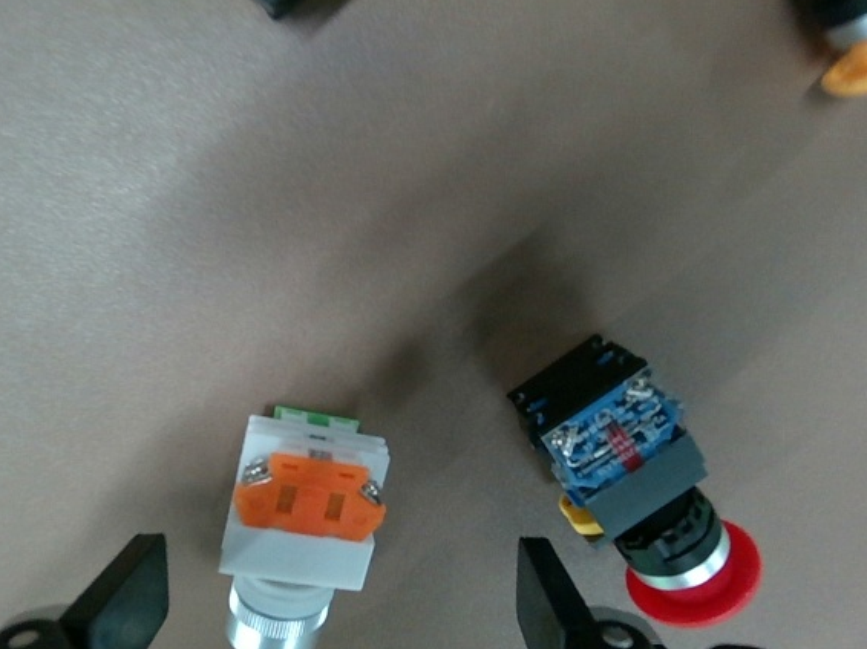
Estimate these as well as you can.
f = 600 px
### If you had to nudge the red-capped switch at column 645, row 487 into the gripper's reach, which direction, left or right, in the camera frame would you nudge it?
left

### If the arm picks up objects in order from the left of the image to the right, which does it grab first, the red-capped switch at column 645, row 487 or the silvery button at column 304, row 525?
the silvery button

